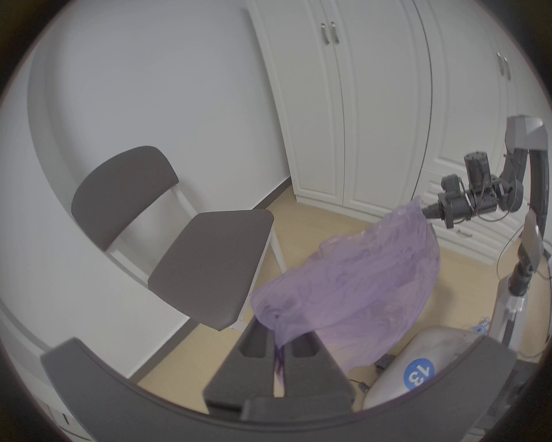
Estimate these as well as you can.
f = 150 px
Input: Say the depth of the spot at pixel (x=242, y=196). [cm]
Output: 105 cm.
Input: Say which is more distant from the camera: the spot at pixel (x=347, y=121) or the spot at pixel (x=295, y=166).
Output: The spot at pixel (x=295, y=166).
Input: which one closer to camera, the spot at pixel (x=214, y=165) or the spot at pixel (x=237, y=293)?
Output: The spot at pixel (x=237, y=293).
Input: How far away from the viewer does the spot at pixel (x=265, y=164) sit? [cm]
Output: 113 cm.
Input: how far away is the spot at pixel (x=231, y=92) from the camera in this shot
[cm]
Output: 71 cm.
